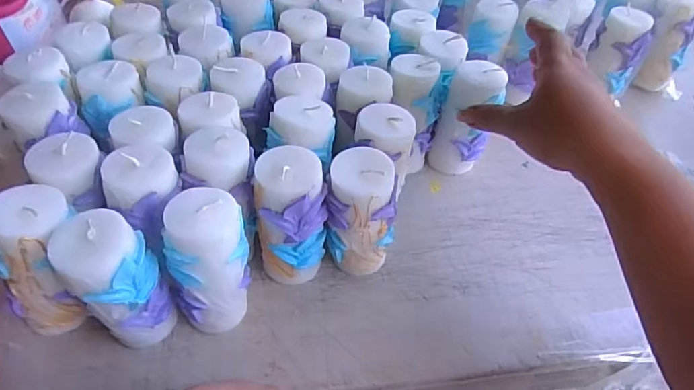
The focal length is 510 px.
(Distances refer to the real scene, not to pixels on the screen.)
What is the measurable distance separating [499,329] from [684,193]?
0.17m

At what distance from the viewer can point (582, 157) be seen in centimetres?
30.8

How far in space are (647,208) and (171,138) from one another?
0.32 m

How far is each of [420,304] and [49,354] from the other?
27.7cm

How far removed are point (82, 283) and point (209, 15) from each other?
0.30 m

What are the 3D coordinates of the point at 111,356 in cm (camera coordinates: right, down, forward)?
(-17.0, 11.7, 36.4)

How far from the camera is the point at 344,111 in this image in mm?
444

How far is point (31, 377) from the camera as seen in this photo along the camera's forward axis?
338 millimetres

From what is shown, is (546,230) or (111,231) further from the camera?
(546,230)

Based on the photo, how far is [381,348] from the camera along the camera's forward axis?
1.264 feet

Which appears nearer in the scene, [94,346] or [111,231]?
[111,231]

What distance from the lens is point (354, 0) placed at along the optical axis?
53.2 cm

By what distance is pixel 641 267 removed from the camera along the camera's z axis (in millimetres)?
299

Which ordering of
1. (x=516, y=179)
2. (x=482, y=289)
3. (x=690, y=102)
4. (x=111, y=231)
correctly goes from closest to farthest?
(x=111, y=231) < (x=482, y=289) < (x=516, y=179) < (x=690, y=102)

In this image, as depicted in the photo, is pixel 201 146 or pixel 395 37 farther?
pixel 395 37

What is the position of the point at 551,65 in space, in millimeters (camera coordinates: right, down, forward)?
(138, -87, 341)

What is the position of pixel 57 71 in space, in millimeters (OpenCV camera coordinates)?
(-245, -105, 428)

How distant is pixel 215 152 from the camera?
354mm

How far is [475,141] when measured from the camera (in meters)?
0.49

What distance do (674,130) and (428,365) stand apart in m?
0.45

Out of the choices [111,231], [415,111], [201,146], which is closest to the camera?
[111,231]

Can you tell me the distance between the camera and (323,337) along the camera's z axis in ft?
1.28

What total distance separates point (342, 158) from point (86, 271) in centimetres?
17.9
